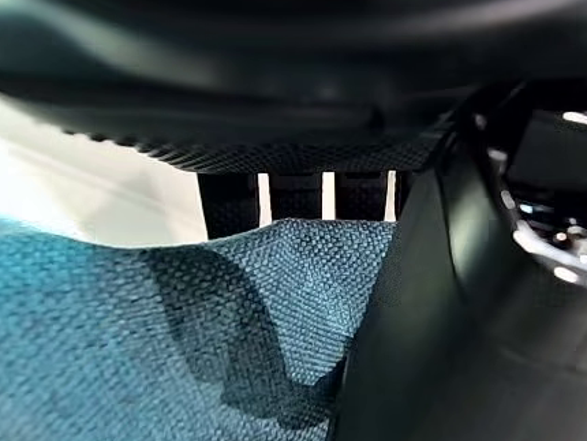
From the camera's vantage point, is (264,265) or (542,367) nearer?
(542,367)

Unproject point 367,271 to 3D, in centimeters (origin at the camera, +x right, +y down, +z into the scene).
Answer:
(1.8, 1.2, 10.1)

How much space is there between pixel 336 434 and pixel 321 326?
2.2cm

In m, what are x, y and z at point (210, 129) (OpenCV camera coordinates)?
(-0.014, -0.015, 0.070)

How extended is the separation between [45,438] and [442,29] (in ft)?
0.333

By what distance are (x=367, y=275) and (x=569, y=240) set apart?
5.0 centimetres

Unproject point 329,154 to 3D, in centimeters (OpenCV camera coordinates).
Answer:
(0.7, -1.3, 8.3)

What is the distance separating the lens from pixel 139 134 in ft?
0.243

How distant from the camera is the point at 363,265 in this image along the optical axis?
0.101 meters

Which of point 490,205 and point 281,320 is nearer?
point 490,205

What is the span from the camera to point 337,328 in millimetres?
96

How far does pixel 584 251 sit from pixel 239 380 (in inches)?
2.83

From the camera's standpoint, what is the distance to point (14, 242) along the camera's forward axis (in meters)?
0.094

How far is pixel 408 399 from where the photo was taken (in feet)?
0.245

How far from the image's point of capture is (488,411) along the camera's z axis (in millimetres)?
65

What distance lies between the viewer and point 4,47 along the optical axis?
57 mm

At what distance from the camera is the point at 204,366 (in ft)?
0.309

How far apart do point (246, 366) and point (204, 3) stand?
0.072 m

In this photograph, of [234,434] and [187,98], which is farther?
[234,434]

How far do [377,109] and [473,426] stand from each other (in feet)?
0.180

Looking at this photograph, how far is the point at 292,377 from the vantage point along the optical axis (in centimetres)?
9.3
